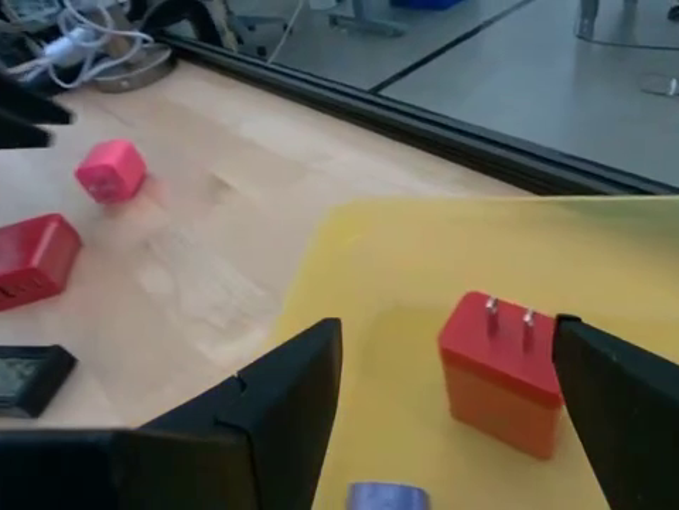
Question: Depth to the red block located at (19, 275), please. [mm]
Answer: 276 millimetres

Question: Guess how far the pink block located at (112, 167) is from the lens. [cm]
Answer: 34.1 centimetres

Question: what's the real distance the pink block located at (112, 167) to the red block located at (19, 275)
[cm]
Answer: 10.3 centimetres

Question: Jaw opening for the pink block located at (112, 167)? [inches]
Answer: 2.0 inches

